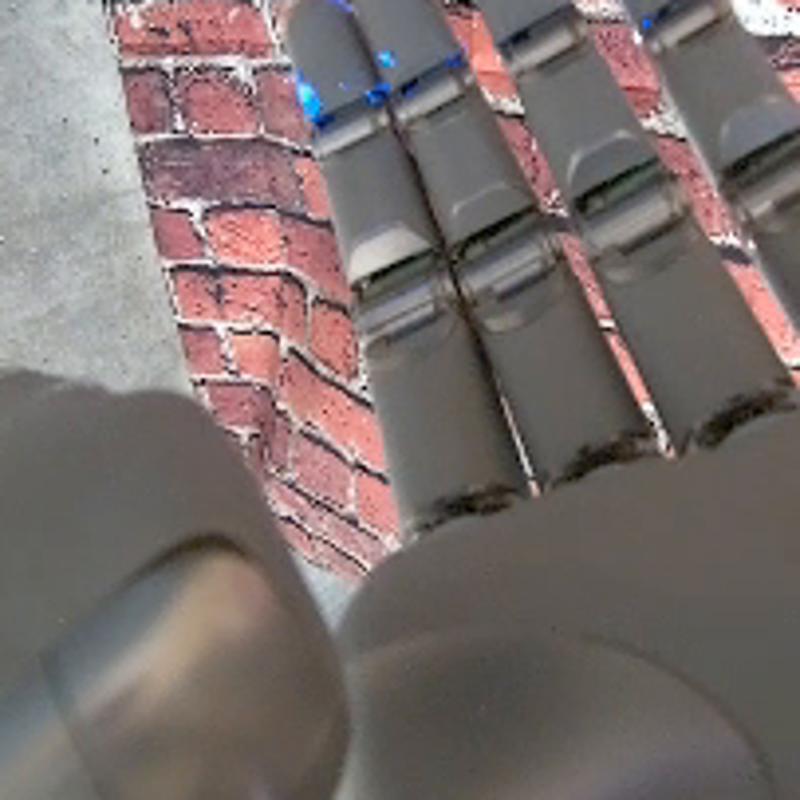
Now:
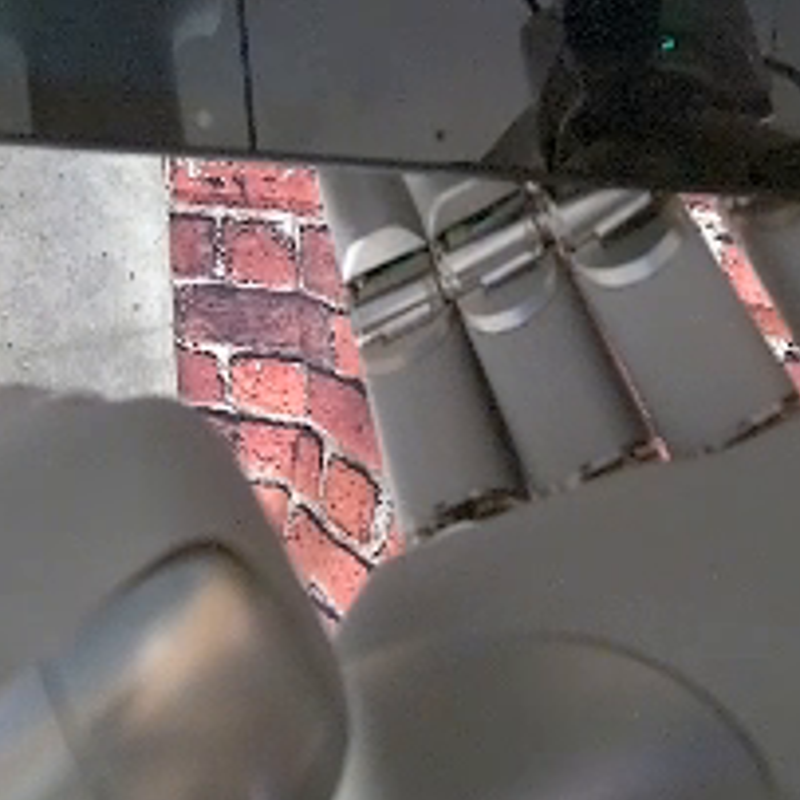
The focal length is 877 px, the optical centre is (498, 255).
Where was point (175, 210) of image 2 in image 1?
[125, 65]
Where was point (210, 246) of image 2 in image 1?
[166, 99]
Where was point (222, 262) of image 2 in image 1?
[180, 114]
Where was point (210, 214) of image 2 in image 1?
[161, 66]
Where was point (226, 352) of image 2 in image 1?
[199, 207]
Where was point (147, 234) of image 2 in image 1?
[106, 95]
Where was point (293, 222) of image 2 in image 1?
[245, 65]
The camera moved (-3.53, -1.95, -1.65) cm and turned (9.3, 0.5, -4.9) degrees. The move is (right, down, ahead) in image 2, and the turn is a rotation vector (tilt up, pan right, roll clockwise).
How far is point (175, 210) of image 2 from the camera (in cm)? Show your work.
In image 1: (125, 65)
Lens distortion: small, but non-square pixels can throw off triangulation
Depth by eye ≈ 90.7 cm
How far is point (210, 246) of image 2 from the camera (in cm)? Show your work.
In image 1: (166, 99)
Lens distortion: small, but non-square pixels can throw off triangulation
Depth by eye ≈ 89.1 cm
